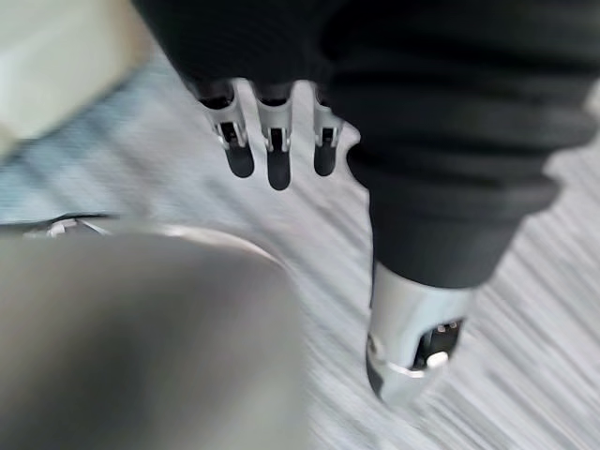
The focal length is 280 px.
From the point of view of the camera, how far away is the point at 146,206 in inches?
19.19

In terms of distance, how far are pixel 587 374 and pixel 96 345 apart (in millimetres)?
1131

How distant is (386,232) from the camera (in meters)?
0.064

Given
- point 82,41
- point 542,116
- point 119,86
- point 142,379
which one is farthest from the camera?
point 119,86

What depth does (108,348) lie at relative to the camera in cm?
17.0

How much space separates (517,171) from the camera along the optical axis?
0.165 ft

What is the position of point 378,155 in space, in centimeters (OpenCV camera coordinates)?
(1.5, -1.7, 6.1)

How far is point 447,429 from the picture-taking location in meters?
0.615

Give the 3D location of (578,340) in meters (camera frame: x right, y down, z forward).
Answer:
(0.748, 0.300, 0.779)

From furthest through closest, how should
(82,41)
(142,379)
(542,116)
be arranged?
(82,41)
(142,379)
(542,116)

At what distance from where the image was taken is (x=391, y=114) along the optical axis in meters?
0.054

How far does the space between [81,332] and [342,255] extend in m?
0.472

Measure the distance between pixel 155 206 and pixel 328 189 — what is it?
333 millimetres

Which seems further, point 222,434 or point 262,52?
point 222,434

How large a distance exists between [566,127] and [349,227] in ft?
1.838

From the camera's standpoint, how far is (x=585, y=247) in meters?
0.835

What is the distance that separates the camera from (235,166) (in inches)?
6.49

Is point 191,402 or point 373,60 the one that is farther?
point 191,402

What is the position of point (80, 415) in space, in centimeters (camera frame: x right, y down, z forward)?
(-12.4, 10.0, 15.2)

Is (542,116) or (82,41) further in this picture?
(82,41)

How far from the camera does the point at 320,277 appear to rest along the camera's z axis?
0.569m

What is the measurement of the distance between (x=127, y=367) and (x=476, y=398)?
753mm

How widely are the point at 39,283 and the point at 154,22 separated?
0.585 feet
